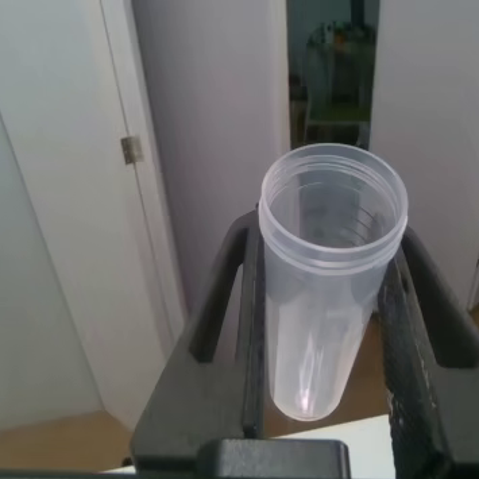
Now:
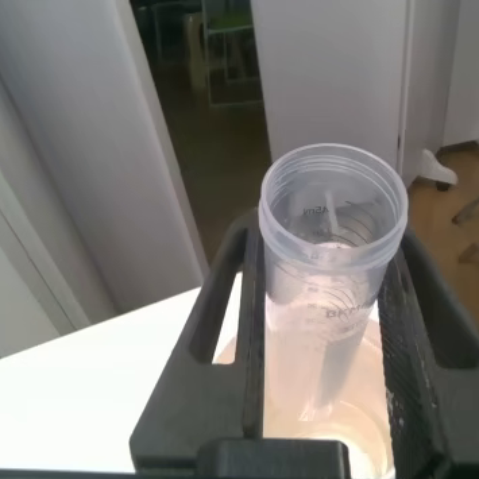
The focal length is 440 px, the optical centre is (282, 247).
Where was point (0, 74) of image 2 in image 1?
[172, 175]
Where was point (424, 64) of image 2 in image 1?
out of view
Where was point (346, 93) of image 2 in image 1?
[437, 214]
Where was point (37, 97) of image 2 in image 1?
[195, 196]
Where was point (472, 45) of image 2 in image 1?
out of view
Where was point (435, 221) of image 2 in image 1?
out of view
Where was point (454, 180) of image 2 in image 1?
out of view
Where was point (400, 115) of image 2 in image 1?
out of view
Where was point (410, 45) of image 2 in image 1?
out of view
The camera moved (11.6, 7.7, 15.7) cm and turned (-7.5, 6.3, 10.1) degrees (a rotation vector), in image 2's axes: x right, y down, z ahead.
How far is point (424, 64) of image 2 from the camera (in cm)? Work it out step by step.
Match in image 1: out of view, so can't triangulate
Depth by eye ≈ 126.7 cm
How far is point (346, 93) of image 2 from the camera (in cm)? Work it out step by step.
Match in image 1: (437, 214)
Lens distortion: small
With the camera's turn undone = (437, 214) rotated by (7.5, -6.3, -10.1) degrees = (374, 135)
Parallax in y = 135 - 93 = 42 px
Pixels from centre = 135 - 247 = -112 px
Depth = (focal length × move down - pixels from centre × move ahead) / parallax = (440 × 7.7 - (-112) × 15.7) / 42 = (3388 - (-1758.4)) / 42 = 5146.4 / 42 = 122.5 cm
